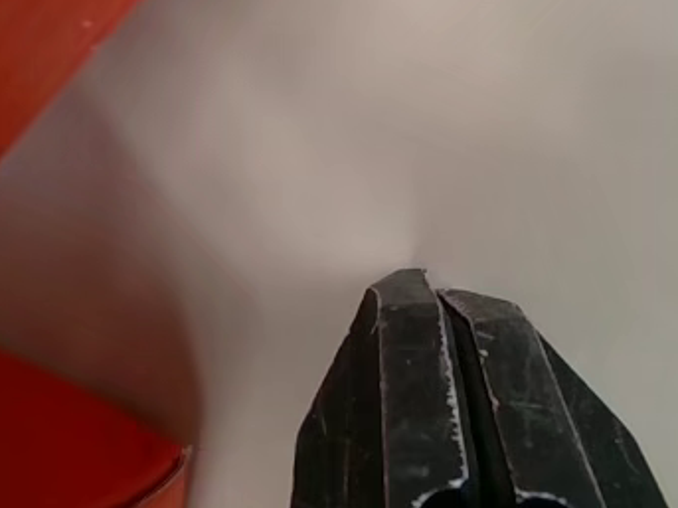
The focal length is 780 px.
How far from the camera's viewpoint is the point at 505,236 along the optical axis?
10.5cm

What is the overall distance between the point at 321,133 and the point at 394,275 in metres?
0.021

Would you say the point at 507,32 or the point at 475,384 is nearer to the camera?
the point at 475,384

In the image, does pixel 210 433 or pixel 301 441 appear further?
pixel 210 433

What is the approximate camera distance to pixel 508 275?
0.349 ft

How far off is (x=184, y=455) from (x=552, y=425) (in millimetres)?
67

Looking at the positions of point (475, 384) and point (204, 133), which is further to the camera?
point (204, 133)

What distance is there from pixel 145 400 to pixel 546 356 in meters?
0.065

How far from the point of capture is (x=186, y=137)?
107 millimetres

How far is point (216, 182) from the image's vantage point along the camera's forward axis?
107 millimetres

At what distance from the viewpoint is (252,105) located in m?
0.106

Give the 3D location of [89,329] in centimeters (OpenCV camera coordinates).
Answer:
(-3.5, 1.1, 11.3)

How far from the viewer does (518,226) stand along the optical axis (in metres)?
0.104

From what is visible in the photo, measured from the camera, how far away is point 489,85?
0.332 feet

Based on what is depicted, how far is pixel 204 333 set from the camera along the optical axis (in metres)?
0.111

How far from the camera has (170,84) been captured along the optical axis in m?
0.107

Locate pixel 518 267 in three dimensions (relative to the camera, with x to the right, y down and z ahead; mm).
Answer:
(25, 2, 106)

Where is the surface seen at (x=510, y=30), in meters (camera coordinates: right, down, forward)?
(0.022, -0.029, 0.100)

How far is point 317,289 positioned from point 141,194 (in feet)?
0.090
